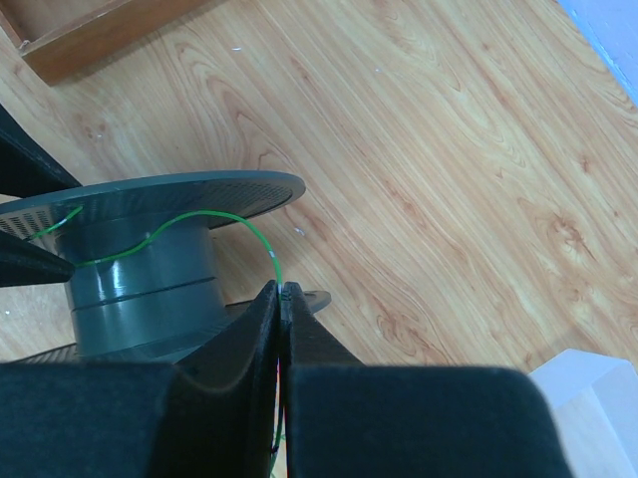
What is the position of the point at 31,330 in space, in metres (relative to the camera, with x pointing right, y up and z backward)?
(-0.217, -0.069, -0.312)

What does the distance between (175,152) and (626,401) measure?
0.429 m

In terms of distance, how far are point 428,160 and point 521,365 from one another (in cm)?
20.4

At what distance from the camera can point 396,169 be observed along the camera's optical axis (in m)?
0.383

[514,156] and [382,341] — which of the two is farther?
[514,156]

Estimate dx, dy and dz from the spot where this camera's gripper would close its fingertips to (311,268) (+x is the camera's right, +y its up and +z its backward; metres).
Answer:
(0.006, -0.006, -0.212)

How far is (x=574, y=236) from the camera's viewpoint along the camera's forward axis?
1.363ft

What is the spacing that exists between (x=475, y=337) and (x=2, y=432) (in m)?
0.398

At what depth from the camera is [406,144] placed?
0.387m

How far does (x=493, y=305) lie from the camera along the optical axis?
392 mm

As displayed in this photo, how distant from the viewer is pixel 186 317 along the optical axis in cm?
21.0

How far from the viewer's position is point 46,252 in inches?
6.48

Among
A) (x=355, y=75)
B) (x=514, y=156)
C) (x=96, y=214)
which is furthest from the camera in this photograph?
(x=514, y=156)

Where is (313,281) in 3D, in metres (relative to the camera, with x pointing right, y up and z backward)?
(-0.005, -0.035, -0.360)

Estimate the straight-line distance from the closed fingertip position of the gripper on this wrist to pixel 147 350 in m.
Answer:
0.087

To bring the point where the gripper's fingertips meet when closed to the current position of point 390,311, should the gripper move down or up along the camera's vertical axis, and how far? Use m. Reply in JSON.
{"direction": "down", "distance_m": 0.043}

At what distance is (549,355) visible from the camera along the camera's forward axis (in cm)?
40.0

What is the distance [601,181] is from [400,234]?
21.7cm

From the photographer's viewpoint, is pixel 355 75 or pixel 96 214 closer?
pixel 96 214

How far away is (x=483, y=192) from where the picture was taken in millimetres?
400

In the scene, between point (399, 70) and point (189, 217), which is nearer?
point (189, 217)

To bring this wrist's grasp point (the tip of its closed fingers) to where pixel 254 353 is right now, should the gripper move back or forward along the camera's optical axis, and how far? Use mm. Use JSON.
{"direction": "back", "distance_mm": 65}

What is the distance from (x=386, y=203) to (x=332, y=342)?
0.296m

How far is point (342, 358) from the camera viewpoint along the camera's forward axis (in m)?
0.083

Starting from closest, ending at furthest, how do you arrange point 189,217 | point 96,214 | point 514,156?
1. point 96,214
2. point 189,217
3. point 514,156

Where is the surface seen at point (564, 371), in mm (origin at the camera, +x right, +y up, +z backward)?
(207, -113, -369)

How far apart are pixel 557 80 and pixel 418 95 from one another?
0.489ft
